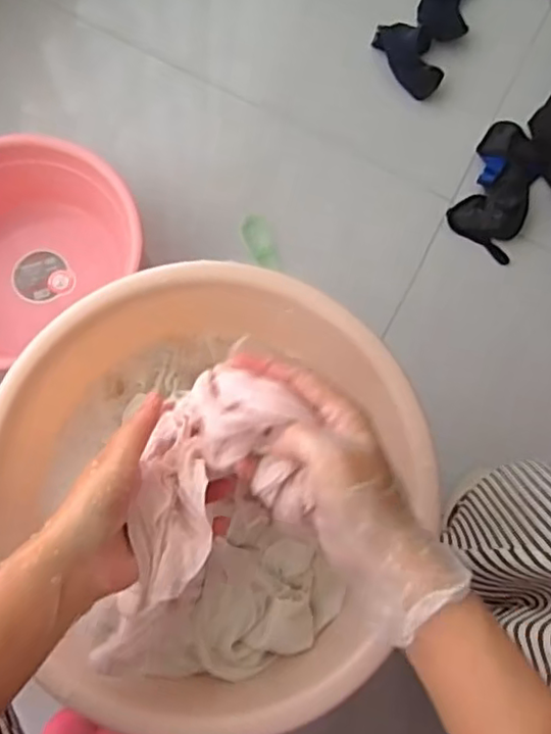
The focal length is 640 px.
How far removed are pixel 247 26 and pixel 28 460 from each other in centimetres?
173.3

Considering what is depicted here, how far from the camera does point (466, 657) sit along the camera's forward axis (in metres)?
0.335

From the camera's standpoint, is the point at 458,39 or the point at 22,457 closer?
the point at 22,457

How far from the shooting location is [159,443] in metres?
0.437

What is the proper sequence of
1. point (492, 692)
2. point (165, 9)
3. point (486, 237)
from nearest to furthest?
point (492, 692)
point (486, 237)
point (165, 9)

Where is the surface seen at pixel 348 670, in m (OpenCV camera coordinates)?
(0.046, 0.196, 0.437)

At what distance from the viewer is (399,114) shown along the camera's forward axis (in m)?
0.970

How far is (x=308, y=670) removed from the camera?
1.568 ft

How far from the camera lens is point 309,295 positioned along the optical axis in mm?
494

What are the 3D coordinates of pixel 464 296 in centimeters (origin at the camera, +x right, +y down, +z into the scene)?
(26.2, -10.0, 90.8)

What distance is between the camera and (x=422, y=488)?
0.464 meters

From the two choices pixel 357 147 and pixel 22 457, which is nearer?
pixel 22 457

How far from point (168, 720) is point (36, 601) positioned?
0.143 metres

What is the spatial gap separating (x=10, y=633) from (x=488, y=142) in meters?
0.899

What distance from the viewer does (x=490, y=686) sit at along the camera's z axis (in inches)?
12.75

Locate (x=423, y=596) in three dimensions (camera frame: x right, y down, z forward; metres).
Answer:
(0.074, 0.114, 0.336)

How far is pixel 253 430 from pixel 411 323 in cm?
54.4

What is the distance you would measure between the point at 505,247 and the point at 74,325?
2.166 feet

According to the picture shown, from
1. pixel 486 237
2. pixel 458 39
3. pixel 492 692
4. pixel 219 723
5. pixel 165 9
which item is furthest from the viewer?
pixel 165 9

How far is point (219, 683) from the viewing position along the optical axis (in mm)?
474

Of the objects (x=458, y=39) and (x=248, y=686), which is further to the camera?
(x=458, y=39)

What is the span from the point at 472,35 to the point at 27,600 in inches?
40.41

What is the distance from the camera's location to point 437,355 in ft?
2.920
